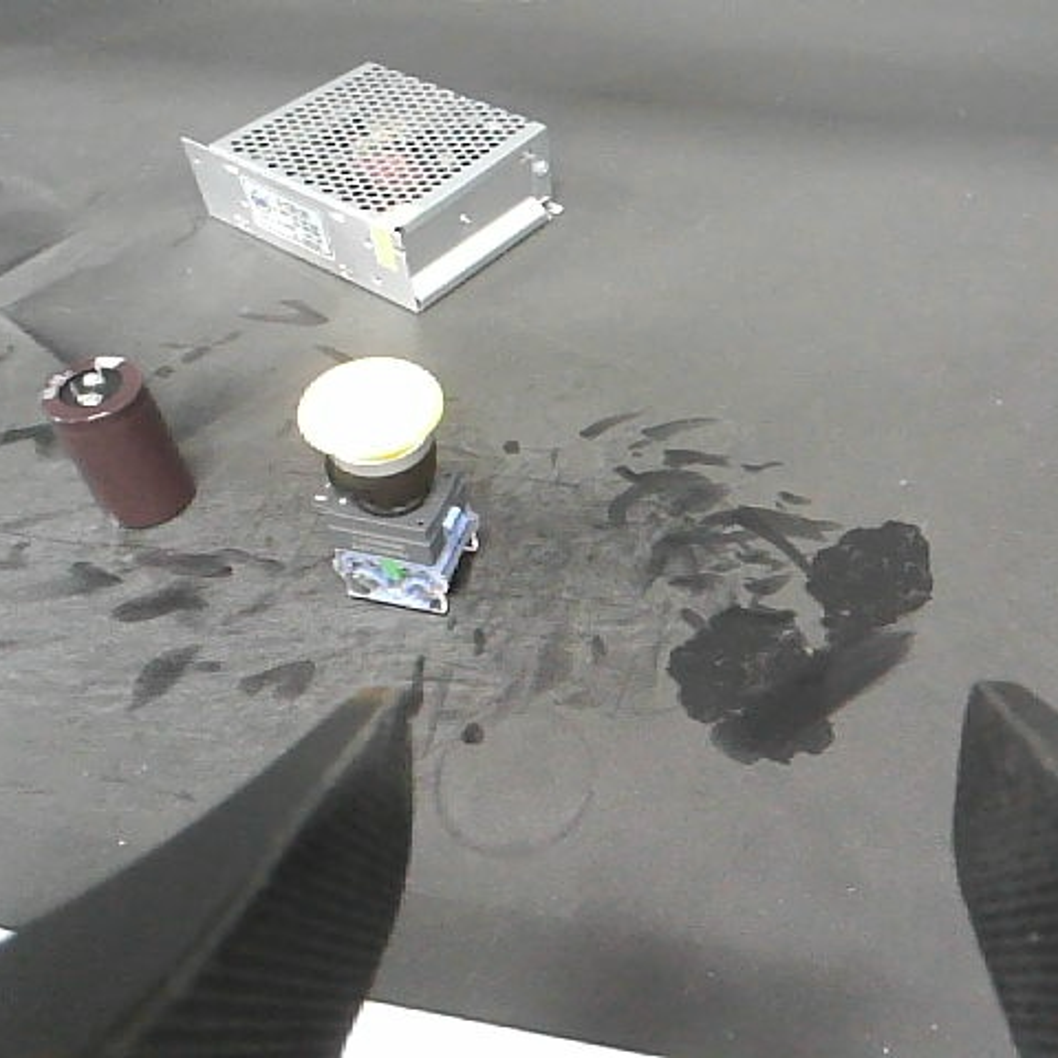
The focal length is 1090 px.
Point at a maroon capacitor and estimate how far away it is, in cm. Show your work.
Location: (102, 408)
Endpoints: (80, 367), (157, 523)
Span in the image = sqrt((157 - 80)^2 + (523 - 367)^2) = 174 px
Physical span: about 5.5 cm
Depth = focal length * physical span / span in the image = 1090 * 5.5 / 174 = 34.5 cm
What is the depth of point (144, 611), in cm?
34.4
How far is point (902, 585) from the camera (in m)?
0.353
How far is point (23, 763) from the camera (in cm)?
30.7
